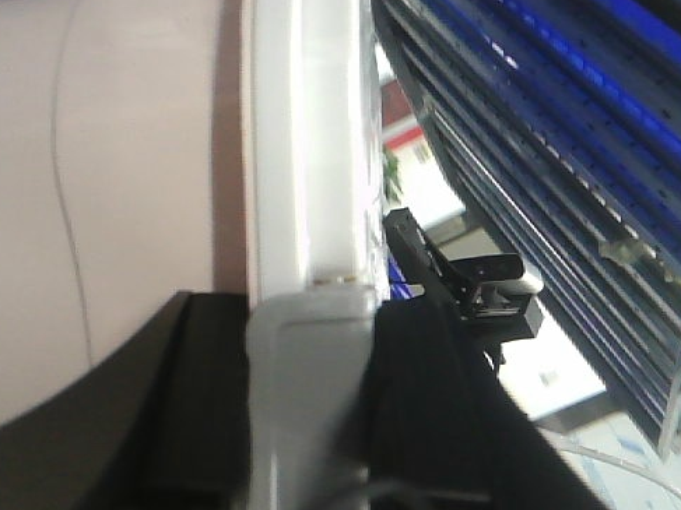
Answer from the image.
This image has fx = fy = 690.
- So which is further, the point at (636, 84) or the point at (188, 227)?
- The point at (636, 84) is farther.
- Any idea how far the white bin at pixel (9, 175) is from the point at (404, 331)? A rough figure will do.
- The distance is about 0.07 m.
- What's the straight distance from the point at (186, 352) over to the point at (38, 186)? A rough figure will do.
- Around 0.05 m.
